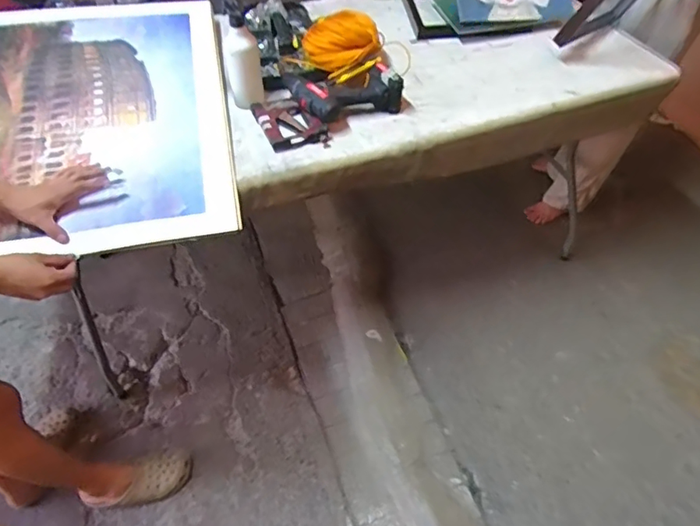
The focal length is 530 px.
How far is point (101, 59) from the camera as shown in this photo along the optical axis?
1236mm

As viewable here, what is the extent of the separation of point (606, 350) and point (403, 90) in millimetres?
1096

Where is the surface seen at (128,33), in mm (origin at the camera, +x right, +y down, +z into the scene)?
(-535, -553, 1290)

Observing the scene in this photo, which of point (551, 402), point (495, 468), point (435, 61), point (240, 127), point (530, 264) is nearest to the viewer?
point (240, 127)

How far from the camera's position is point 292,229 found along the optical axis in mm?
1955

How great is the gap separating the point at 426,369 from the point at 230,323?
2.122ft

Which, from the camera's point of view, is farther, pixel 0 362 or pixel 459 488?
pixel 0 362

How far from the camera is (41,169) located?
1.038m

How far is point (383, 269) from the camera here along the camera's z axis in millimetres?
1897

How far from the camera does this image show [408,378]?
5.186ft

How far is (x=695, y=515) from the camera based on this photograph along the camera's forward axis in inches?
54.29

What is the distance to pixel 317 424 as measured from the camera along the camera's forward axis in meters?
1.510

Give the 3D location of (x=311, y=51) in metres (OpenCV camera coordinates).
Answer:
(-0.089, -0.488, 1.233)

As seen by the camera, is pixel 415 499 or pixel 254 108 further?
pixel 415 499

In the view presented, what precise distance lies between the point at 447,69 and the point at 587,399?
3.474 ft

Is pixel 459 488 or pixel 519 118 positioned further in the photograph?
pixel 459 488

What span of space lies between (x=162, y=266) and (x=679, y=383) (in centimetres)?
170.5

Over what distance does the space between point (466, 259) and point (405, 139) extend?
0.906 m

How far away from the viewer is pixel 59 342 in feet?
5.523

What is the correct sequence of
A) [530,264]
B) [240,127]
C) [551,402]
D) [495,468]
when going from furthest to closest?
[530,264], [551,402], [495,468], [240,127]

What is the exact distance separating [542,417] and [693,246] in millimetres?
992

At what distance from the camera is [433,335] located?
174.0 cm

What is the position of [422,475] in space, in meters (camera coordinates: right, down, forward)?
(0.187, 0.550, 1.384)
